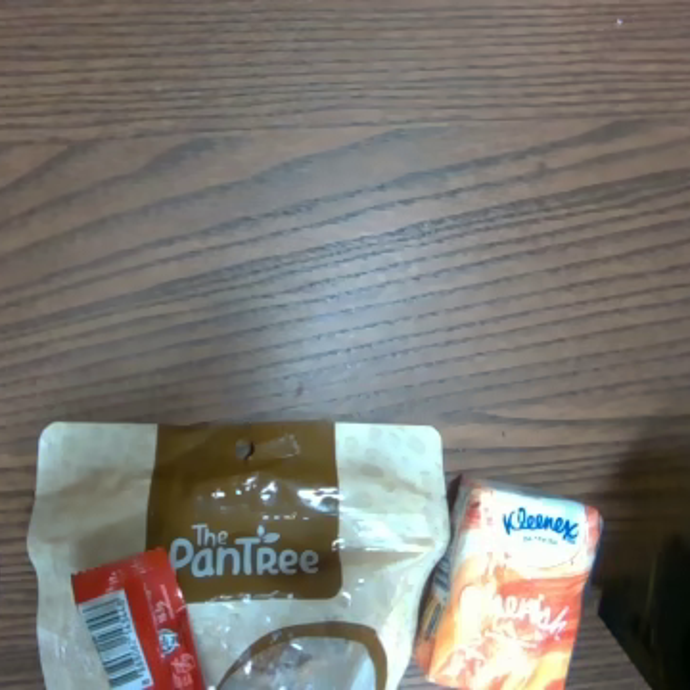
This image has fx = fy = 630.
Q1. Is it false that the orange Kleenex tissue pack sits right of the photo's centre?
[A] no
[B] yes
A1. A

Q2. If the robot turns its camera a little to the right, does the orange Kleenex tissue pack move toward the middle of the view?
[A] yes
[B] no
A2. A

